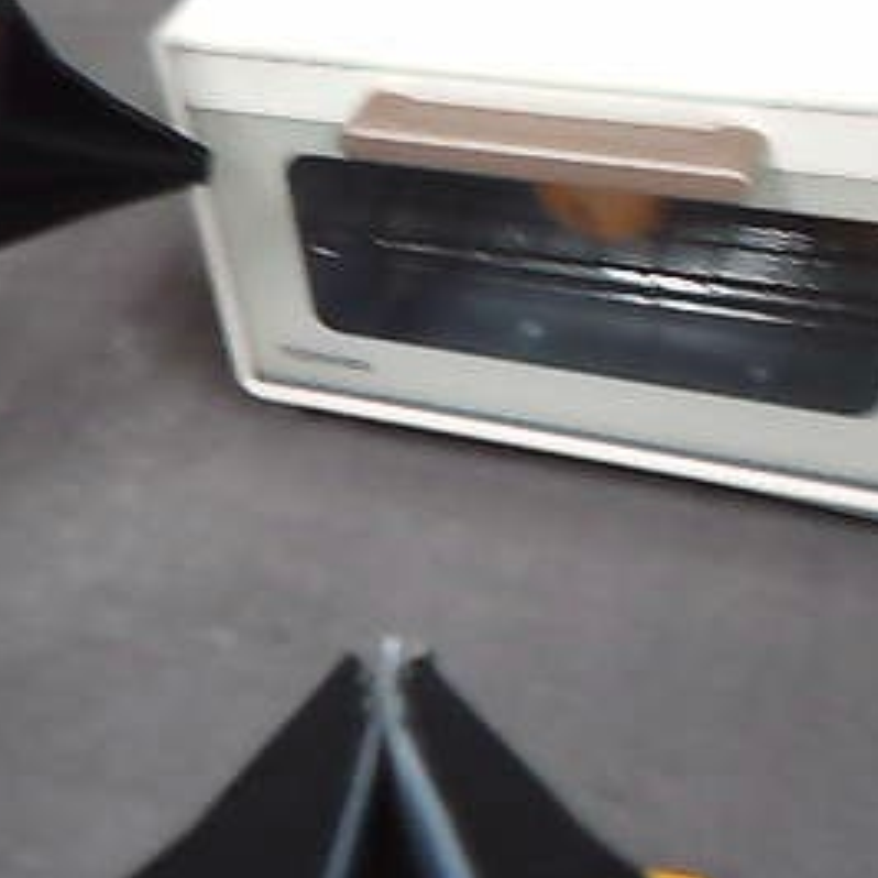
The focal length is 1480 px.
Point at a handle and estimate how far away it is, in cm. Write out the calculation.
Pixel: (668, 160)
Endpoints: (345, 128), (759, 166)
Apparent size = √((759 − 345)² + (166 − 128)²) = 416 px
True size ≈ 13.1 cm
Distance from the camera = focal length × true size ÷ apparent size = 1480 × 13.1 ÷ 416 = 46.6 cm
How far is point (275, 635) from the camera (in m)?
0.575
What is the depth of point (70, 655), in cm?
57.8
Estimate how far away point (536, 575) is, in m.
0.581
